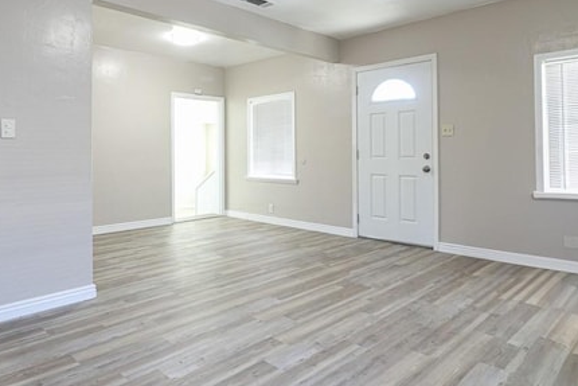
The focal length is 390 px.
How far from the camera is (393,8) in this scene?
4259mm

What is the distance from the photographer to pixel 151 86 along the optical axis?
5.89 m

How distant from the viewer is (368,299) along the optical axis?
3.27m

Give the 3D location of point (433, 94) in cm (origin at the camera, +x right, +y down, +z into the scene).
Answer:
(167, -117, 470)

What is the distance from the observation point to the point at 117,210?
5646 millimetres

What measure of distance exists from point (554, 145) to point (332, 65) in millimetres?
2790

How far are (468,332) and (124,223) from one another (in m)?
4.70

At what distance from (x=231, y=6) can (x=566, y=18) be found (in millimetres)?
3215

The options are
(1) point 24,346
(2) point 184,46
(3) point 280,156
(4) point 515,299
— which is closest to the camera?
(1) point 24,346

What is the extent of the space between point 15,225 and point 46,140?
0.63m

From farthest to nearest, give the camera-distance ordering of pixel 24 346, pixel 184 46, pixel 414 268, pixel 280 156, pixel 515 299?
1. pixel 280 156
2. pixel 184 46
3. pixel 414 268
4. pixel 515 299
5. pixel 24 346

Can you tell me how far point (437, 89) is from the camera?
4.67m

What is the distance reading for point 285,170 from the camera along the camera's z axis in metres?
6.41

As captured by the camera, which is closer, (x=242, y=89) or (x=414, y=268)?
(x=414, y=268)

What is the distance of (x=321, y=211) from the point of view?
5.91m

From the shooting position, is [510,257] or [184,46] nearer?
[510,257]

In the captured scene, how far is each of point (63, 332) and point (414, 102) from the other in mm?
4306

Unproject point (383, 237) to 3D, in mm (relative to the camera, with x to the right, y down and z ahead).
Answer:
(1198, 549, 5307)

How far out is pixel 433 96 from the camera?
4705 mm

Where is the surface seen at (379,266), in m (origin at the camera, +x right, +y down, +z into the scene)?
(0.90, 0.73, 4.18)

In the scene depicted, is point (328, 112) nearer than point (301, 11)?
No

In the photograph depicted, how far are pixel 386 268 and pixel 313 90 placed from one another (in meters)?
2.91

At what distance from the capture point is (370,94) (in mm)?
5216
